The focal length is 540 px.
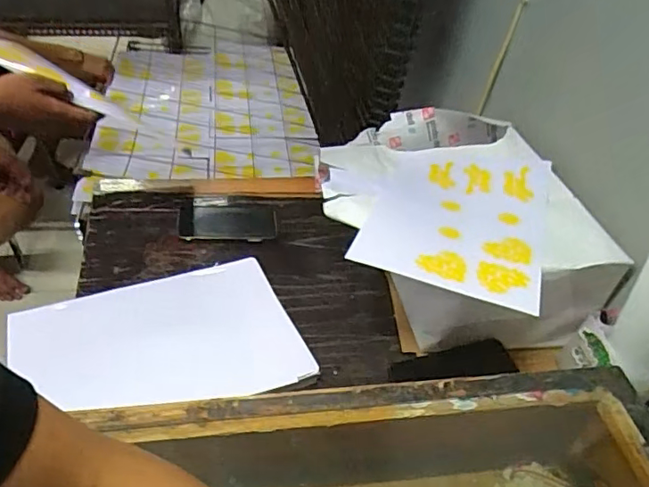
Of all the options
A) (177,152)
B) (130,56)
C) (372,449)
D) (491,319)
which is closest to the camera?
(372,449)

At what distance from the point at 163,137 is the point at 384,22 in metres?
0.71

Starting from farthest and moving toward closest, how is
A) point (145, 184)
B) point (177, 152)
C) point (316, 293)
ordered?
1. point (177, 152)
2. point (145, 184)
3. point (316, 293)

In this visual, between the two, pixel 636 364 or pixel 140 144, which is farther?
pixel 140 144

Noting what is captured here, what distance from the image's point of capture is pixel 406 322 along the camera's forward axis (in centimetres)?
74.0

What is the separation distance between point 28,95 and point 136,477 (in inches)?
23.03

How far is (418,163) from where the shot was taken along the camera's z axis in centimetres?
85.9

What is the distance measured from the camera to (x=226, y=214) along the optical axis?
90.6cm

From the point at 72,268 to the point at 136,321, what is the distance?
1.27 m

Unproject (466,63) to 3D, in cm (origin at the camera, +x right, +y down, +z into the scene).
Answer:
(28.5, -36.2, 111.9)

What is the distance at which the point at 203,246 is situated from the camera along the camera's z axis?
0.84m

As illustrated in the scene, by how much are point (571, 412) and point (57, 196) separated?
196.1cm

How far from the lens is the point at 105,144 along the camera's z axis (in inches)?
59.53

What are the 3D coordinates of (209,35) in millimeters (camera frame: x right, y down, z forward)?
(-425, -771, 1977)

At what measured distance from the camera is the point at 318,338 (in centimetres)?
75.4

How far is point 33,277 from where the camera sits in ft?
5.80

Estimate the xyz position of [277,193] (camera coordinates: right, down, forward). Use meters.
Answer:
(-0.084, -0.087, 0.954)

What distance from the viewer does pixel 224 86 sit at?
5.850 ft

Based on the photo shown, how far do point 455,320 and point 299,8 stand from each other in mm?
736

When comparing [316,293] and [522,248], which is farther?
[316,293]

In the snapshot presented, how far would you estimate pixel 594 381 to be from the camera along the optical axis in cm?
55.1

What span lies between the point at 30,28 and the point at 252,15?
85.8 centimetres

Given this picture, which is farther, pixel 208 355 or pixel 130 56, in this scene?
pixel 130 56
